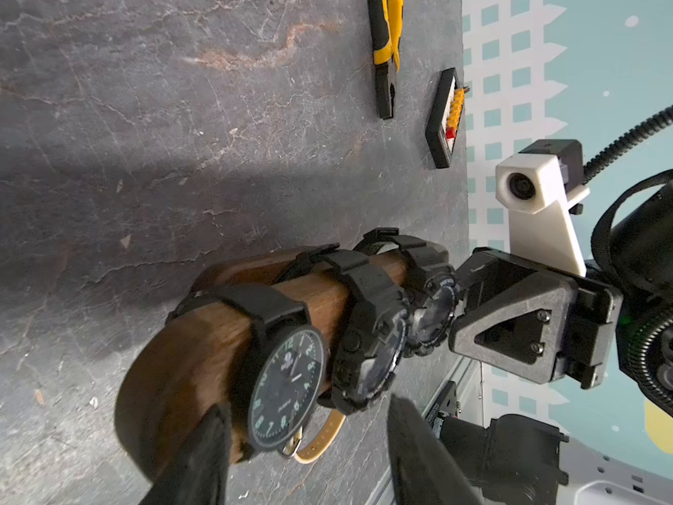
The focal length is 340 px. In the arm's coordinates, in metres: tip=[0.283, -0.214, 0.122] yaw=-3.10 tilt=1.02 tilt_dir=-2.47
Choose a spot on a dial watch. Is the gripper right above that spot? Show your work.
Dial watch: pixel (286, 387)
Going straight down, the gripper lands at: (261, 404)
Gap right in the picture ≈ 0.013 m
Gap up in the picture ≈ 0.000 m
Picture right, in the arm's axes = (cos(yaw), sin(yaw)) = (cos(-3.10), sin(-3.10)) = (-0.999, -0.042)
Picture up, in the arm's axes = (-sin(yaw), cos(yaw)) = (0.042, -0.999)
Move = gap right · picture right + gap up · picture up = 0.013 · (-0.999, -0.042) + 0.000 · (0.042, -0.999) = (-0.013, -0.001) m
Target = tip + move = (0.283, -0.214) + (-0.013, -0.001) = (0.270, -0.215) m
Length of the move = √((-0.013)² + (-0.001)²) = 0.013 m
Lined up (within 0.02 m)? 0.013 < 0.02, so yes
